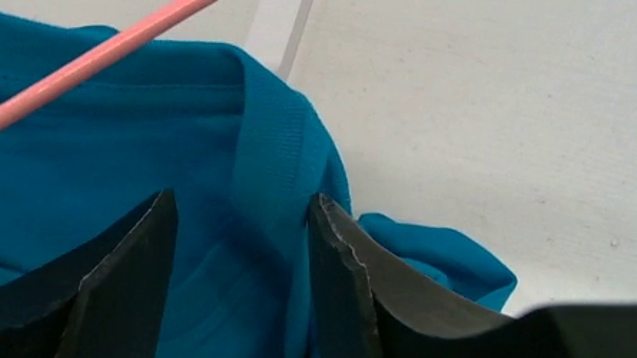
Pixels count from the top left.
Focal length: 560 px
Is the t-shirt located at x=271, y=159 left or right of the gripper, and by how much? 0.008 m to the right
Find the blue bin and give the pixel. blue bin not visible
